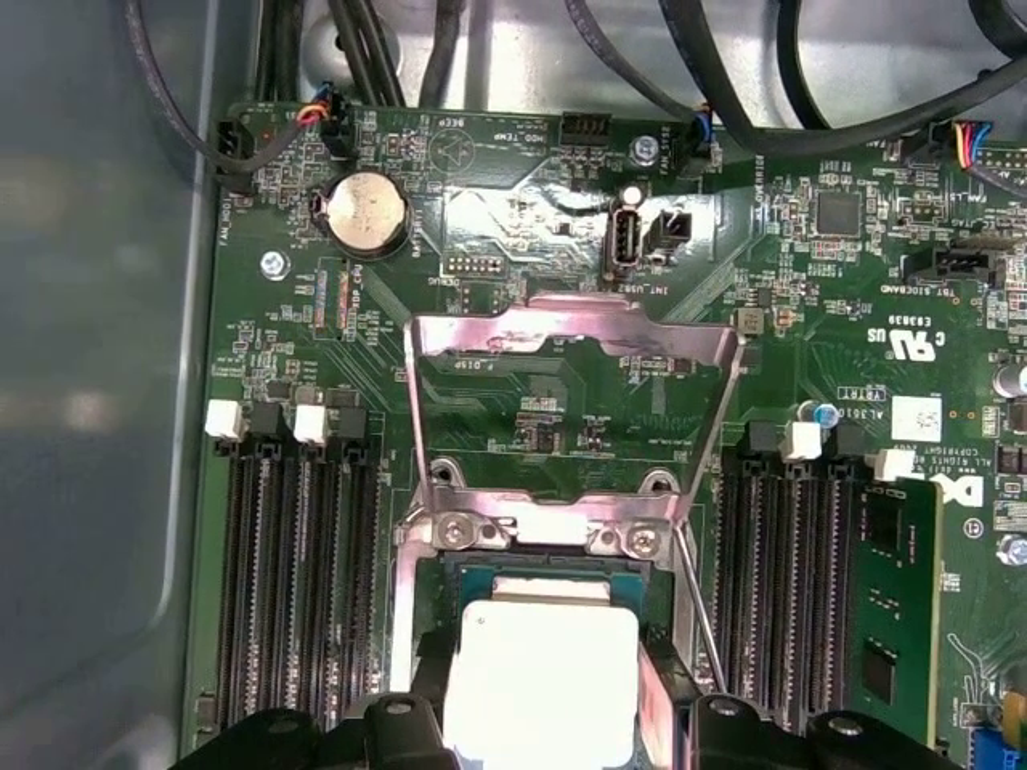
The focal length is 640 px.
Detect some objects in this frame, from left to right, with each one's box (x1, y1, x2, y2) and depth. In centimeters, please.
- black cable: [124, 0, 305, 173], 12.6 cm
- green motherboard: [183, 107, 1027, 762], 16.5 cm
- black RAM slot: [215, 457, 252, 730], 15.9 cm
- black cable: [255, 0, 278, 101], 18.2 cm
- black cable: [274, 0, 302, 101], 18.3 cm
- black RAM slot: [297, 459, 337, 717], 16.0 cm
- black cable: [329, 0, 382, 106], 17.7 cm
- black RAM slot: [339, 452, 379, 709], 16.0 cm
- black cable: [350, 0, 406, 107], 17.7 cm
- metal CPU socket bracket: [390, 294, 745, 688], 15.9 cm
- black cable: [419, 0, 464, 109], 18.1 cm
- black cable: [565, 0, 695, 122], 12.7 cm
- black cable: [658, 0, 1027, 156], 15.3 cm
- black RAM slot: [712, 473, 745, 691], 16.1 cm
- black RAM slot: [737, 476, 773, 699], 16.0 cm
- black cable: [777, 0, 830, 130], 17.3 cm
- black RAM slot: [783, 465, 817, 732], 15.9 cm

